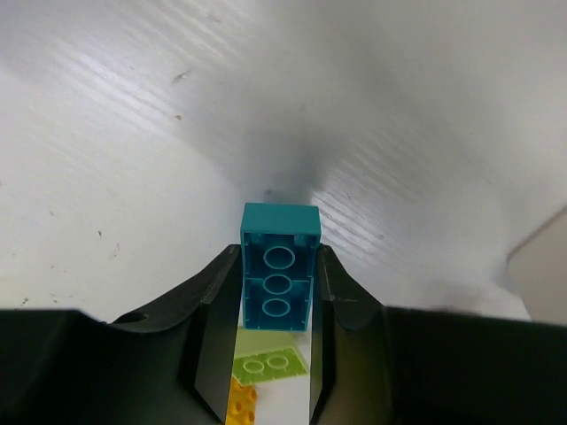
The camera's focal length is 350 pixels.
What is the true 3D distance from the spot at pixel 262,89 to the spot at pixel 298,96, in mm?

Roughly 14 mm.

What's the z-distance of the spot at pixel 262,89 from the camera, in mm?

It's 139 mm away.

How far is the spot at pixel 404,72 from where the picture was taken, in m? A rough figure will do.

Maybe 0.13 m.

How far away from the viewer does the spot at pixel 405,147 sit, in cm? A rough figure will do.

Approximately 15 cm.

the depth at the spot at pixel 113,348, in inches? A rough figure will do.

It's roughly 2 in from the lens.

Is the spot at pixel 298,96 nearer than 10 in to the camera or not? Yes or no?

Yes.

